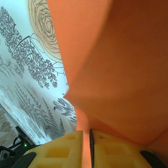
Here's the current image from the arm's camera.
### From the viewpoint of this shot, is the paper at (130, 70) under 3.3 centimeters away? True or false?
False

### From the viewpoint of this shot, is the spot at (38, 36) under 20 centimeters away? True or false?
True

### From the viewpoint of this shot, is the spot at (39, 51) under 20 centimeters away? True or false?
True

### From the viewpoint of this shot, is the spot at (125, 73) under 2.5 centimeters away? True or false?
False

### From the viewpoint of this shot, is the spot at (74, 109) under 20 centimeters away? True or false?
True

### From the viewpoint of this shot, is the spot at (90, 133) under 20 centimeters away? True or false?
True

